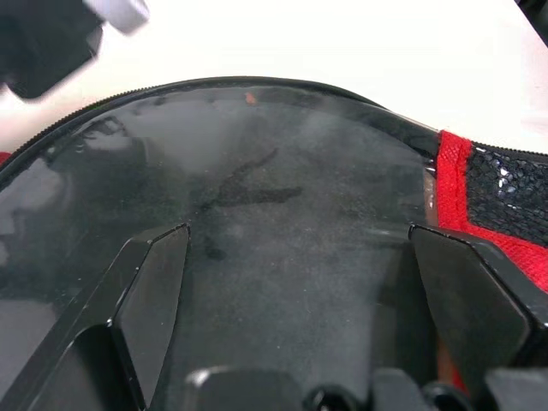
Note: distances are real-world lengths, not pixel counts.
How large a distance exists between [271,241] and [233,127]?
0.180 ft

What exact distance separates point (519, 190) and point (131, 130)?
0.488 feet

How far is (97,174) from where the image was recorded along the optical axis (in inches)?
4.85

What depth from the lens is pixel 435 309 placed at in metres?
0.086

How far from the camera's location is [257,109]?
0.143 metres

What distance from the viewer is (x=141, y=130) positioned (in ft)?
0.443

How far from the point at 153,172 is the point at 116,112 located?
0.119 feet

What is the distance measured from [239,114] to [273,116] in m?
0.014

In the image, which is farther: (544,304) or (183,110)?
(183,110)

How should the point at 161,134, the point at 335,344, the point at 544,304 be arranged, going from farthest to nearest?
the point at 161,134, the point at 335,344, the point at 544,304

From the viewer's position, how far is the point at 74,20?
91mm

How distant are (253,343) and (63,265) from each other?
0.208ft

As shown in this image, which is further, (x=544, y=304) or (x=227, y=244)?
(x=227, y=244)

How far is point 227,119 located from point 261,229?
54 mm

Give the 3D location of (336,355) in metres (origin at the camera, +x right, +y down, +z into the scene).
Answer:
(0.017, 0.040, 0.090)

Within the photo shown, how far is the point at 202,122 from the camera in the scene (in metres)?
0.138

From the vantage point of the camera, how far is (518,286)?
6.4cm

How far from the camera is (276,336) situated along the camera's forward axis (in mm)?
93

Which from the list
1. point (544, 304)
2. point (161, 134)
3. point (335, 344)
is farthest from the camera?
point (161, 134)

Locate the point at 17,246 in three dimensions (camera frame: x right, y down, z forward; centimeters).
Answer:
(-8.2, 1.2, 10.5)

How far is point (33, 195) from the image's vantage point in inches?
4.57

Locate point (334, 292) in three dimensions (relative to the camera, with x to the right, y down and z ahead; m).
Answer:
(0.018, 0.025, 0.100)

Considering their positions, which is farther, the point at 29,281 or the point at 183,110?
the point at 183,110
